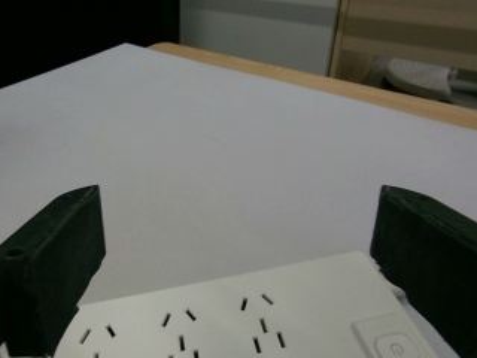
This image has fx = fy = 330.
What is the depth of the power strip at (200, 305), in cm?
18.3
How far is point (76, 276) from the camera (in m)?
0.08
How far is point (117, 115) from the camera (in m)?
0.42
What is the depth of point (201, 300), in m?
0.18
